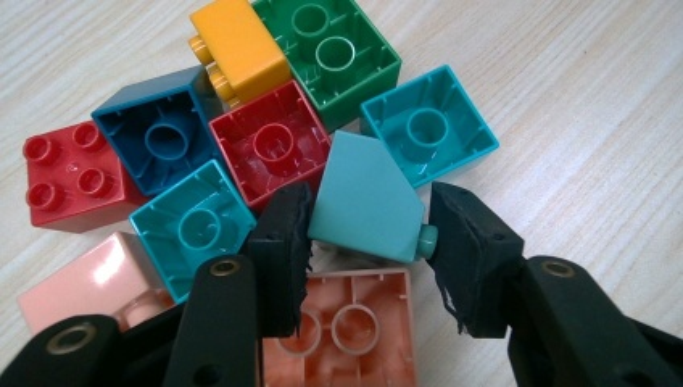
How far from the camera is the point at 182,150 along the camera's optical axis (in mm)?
118

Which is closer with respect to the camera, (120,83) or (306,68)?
(306,68)

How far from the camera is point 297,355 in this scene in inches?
3.72

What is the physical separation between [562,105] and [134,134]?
6.09 inches

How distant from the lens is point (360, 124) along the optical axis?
121 millimetres

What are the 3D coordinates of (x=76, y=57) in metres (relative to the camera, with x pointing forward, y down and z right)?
(0.147, -0.058, -0.113)

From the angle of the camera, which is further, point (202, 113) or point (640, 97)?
point (640, 97)

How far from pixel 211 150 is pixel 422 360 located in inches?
3.91

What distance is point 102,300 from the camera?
92mm

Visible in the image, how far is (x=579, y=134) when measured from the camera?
0.129m

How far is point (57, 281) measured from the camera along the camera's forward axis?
9.3 cm

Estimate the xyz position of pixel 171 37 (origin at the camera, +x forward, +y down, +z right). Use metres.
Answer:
(0.147, -0.066, -0.072)

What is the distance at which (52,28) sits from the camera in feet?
0.497

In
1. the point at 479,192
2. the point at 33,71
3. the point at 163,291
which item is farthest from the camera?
the point at 33,71

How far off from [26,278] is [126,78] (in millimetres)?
85

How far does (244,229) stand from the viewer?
0.357 ft

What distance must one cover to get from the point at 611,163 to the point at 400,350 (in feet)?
0.336
